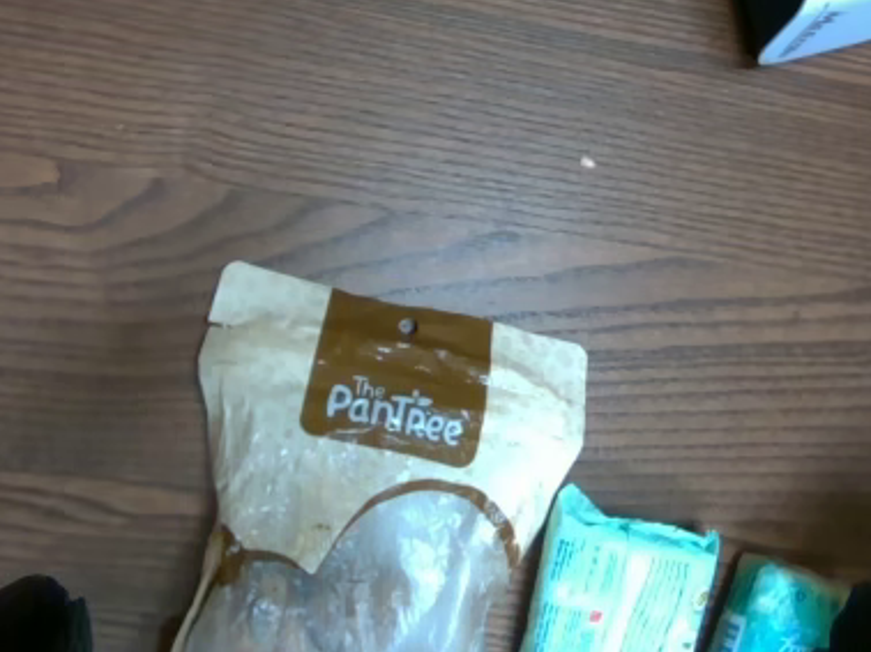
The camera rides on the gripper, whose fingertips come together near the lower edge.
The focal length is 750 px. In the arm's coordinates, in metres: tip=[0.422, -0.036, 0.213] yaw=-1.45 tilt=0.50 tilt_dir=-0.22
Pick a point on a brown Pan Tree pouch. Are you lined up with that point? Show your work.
Brown Pan Tree pouch: pixel (399, 413)
Spot straight below the gripper: (343, 454)
Error right in the picture ≈ 0.021 m
Error up in the picture ≈ 0.016 m
Picture right, in the arm's axes = (cos(yaw), sin(yaw)) = (cos(-1.45), sin(-1.45)) = (0.121, -0.993)
Picture up, in the arm's axes = (-sin(yaw), cos(yaw)) = (0.993, 0.121)
Move = error right · picture right + error up · picture up = 0.021 · (0.121, -0.993) + 0.016 · (0.993, 0.121) = (0.018, -0.019) m
New position = tip + move = (0.422, -0.036) + (0.018, -0.019) = (0.440, -0.055) m
Distance to move = √(0.018² + (-0.019)²) = 0.026 m
Lined up (within 0.02 m)? 0.026 ≥ 0.02, so no
